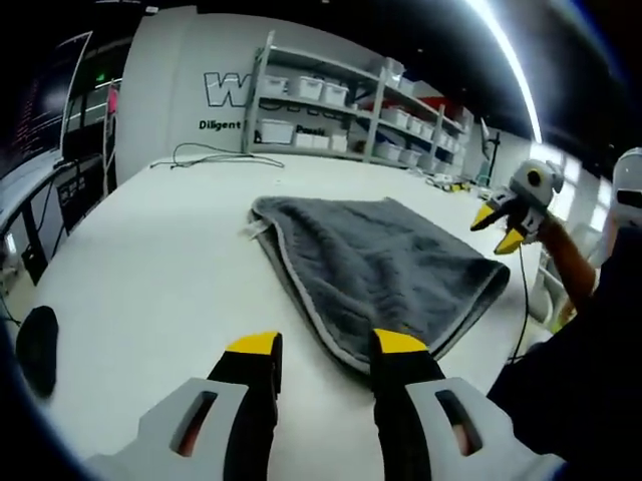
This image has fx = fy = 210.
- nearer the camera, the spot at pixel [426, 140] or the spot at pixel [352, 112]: spot at pixel [352, 112]
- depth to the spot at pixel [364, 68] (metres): 2.5
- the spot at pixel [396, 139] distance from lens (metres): 3.4
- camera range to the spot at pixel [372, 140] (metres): 2.6
